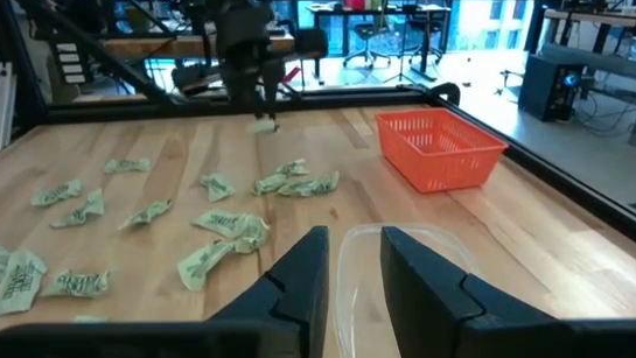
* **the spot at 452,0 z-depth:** 4.1 m
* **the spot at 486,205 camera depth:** 0.4 m
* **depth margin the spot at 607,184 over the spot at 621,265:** 1.9 m
